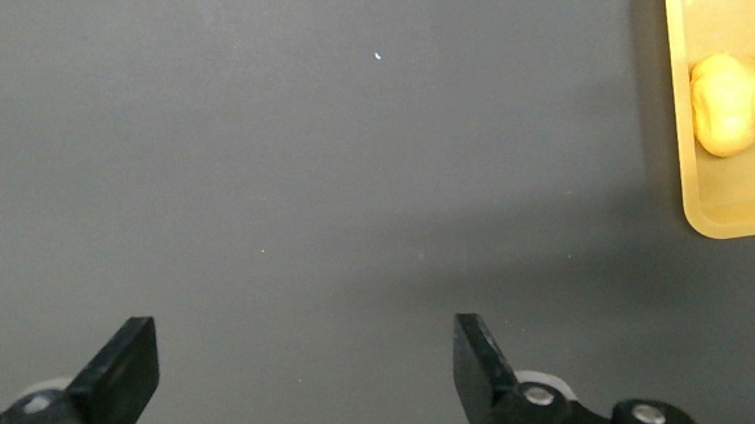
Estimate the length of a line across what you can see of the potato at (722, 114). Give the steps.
Actual size: about 9.1 cm
Edges: (722, 53), (722, 156)
Apparent size = 156 - 53 = 103 px
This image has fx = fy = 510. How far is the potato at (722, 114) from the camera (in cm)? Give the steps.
Depth = focal length * actual size / apparent size = 510 * 9.1 / 103 = 45.1 cm
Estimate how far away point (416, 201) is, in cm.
50.5
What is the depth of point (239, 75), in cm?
49.6
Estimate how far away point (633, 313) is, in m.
0.510
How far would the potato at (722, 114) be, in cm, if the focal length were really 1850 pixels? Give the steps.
Depth = focal length * actual size / apparent size = 1850 * 9.1 / 103 = 163.4 cm
